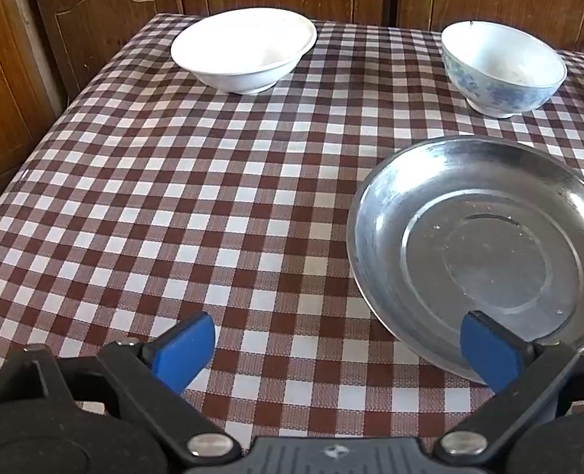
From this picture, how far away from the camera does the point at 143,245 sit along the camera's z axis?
1.021ft

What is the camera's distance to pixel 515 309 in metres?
0.252

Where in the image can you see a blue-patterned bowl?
(503, 68)

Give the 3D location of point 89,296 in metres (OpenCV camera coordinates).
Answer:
(-0.146, 0.044, 0.283)

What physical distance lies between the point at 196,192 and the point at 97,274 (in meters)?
0.104

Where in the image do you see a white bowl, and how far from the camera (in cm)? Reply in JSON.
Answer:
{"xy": [244, 48], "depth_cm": 44.8}

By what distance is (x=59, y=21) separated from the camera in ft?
2.452

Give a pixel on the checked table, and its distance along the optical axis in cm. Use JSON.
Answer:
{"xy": [203, 195], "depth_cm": 33.9}

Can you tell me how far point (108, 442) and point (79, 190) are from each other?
338 mm

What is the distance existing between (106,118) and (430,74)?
354mm

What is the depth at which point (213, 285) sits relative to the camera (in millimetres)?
286

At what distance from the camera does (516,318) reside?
24.8 centimetres

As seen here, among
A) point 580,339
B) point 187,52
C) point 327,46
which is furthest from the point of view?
point 327,46

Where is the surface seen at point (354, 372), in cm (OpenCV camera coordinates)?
(3.5, 8.0, 24.2)

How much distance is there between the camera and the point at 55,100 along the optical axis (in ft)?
3.004

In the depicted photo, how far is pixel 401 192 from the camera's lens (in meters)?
0.310

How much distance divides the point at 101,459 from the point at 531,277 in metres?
0.287

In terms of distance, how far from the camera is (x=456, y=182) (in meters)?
0.321

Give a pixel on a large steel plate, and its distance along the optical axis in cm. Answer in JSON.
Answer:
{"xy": [494, 253], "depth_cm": 28.2}

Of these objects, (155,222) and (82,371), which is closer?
(82,371)

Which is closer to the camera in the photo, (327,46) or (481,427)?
(481,427)
